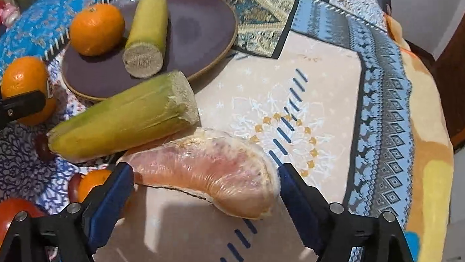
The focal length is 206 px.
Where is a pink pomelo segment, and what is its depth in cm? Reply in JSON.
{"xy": [210, 176], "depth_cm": 11.1}
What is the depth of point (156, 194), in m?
0.124
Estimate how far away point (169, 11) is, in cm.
22.7
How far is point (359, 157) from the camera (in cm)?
13.2
